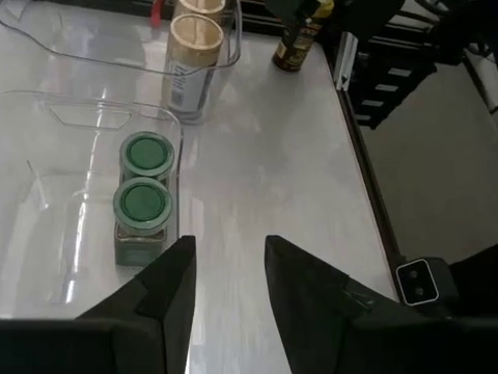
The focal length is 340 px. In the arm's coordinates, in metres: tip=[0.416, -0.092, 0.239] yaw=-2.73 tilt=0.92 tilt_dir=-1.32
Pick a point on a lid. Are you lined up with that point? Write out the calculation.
Lid: pixel (141, 201)
Where the gripper would land, going straight down: (160, 346)
Offset right in the image ≈ -0.031 m
Offset up in the image ≈ 0.088 m
Image right, in the arm's axes = (cos(yaw), sin(yaw)) = (cos(-2.73), sin(-2.73)) = (-0.916, -0.400)
Image up, in the arm's axes = (-sin(yaw), cos(yaw)) = (0.400, -0.916)
Move = offset right × image right + offset up × image up = -0.031 × (-0.916, -0.400) + 0.088 × (0.400, -0.916) = (0.064, -0.068) m
Goal = tip + move = (0.416, -0.092) + (0.064, -0.068) = (0.480, -0.160) m
Distance to move = √(0.064² + (-0.068)²) = 0.093 m
Lined up (within 0.02 m)? 0.093 ≥ 0.02, so no
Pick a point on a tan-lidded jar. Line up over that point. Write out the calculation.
Tan-lidded jar: pixel (196, 32)
Where the gripper would land, going straight down: (160, 346)
Offset right in the image ≈ 0.008 m
Offset up in the image ≈ 0.294 m
Image right, in the arm's axes = (cos(yaw), sin(yaw)) = (cos(-2.73), sin(-2.73)) = (-0.916, -0.400)
Image up, in the arm's axes = (-sin(yaw), cos(yaw)) = (0.400, -0.916)
Move = offset right × image right + offset up × image up = 0.008 × (-0.916, -0.400) + 0.294 × (0.400, -0.916) = (0.110, -0.273) m
Goal = tip + move = (0.416, -0.092) + (0.110, -0.273) = (0.526, -0.365) m
Distance to move = √(0.110² + (-0.273)²) = 0.294 m
Lined up already (within 0.02 m)? 0.294 ≥ 0.02, so no
